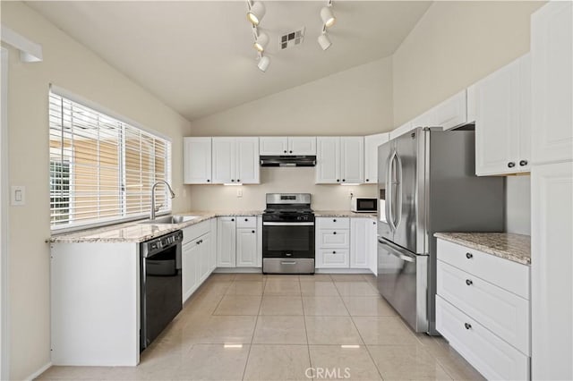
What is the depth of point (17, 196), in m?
1.771
